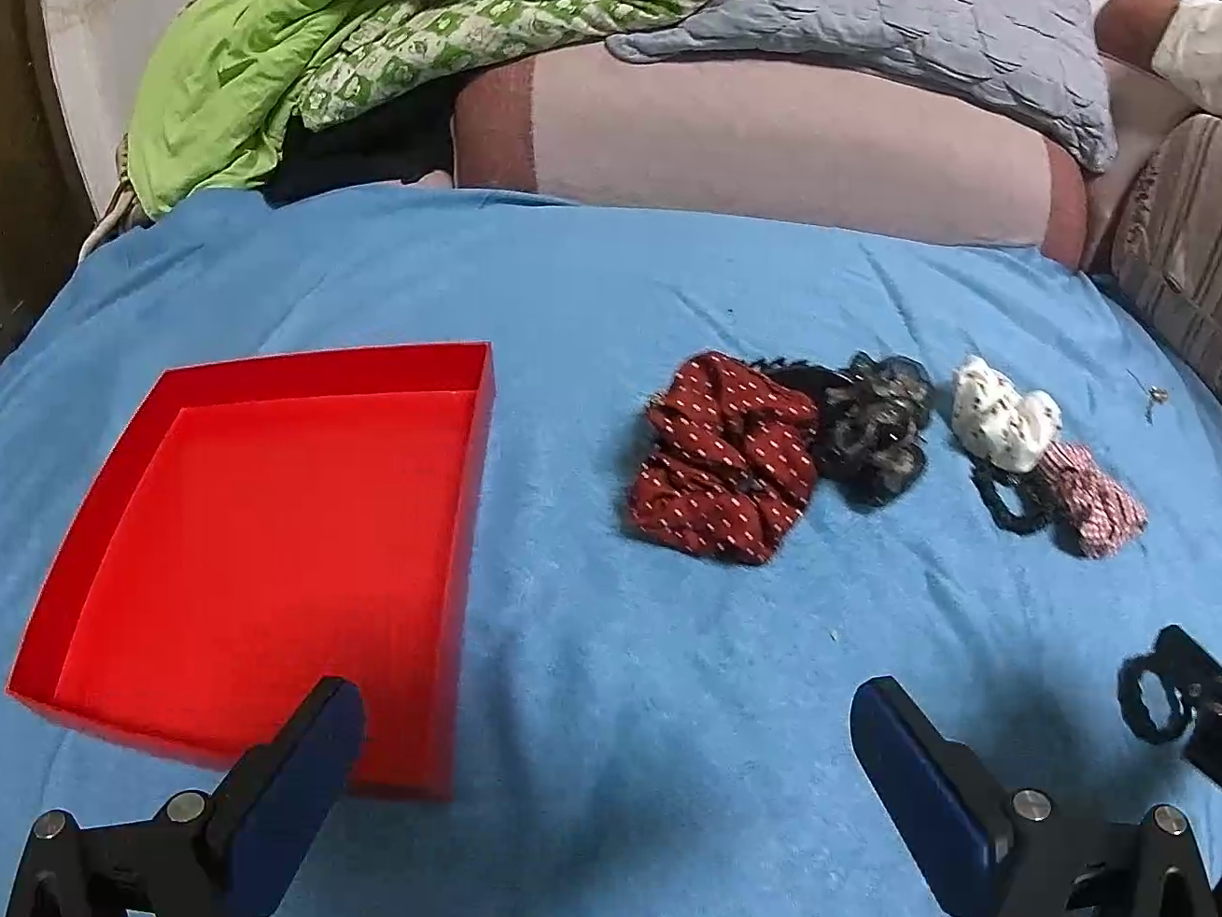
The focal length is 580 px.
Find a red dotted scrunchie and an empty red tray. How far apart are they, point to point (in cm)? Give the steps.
Red dotted scrunchie: at (723, 471), depth ≈ 24.2 cm
Empty red tray: at (260, 564), depth ≈ 24.5 cm
Difference across the image ≈ 22.4 cm
Depth difference = 24.5 − 24.2 = 0.3 cm
Total distance = √(difference across the image² + depth difference²) = √(22.4² + 0.3²) = 22.4 cm
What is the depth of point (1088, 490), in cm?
26.0
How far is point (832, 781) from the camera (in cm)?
19.6
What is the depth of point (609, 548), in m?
0.27
